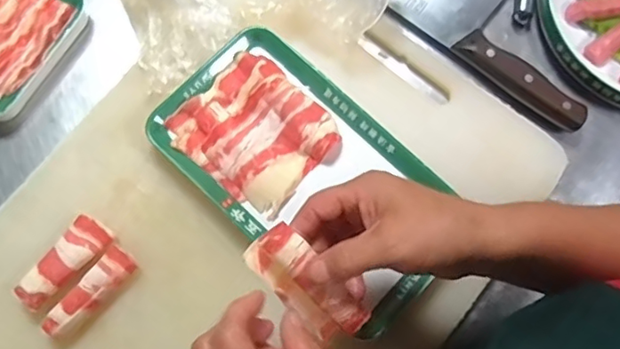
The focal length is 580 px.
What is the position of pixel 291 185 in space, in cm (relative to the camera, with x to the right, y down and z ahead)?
(-1.5, 0.8, 45.2)

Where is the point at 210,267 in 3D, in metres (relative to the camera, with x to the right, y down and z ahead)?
(-0.078, 0.073, 0.449)

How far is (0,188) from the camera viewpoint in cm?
48.7

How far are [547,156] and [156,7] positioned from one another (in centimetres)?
36.2

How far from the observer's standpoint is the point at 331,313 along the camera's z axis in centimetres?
34.5

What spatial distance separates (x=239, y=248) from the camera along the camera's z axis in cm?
45.1

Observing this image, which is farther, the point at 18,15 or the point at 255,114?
the point at 18,15

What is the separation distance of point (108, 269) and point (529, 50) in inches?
15.89

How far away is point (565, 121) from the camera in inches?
19.17

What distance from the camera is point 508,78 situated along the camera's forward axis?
0.50m

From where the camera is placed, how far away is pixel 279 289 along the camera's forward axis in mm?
353

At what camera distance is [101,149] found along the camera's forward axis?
0.48 meters

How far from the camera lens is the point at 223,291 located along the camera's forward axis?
443 mm

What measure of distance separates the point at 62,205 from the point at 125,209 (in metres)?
0.05

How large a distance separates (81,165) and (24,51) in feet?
0.38

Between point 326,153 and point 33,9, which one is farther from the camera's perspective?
point 33,9

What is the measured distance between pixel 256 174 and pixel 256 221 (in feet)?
0.12

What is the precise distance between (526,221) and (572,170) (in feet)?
0.67

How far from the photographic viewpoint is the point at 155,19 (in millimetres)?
506

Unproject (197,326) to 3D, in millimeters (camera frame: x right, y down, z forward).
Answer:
(-86, 116, 438)
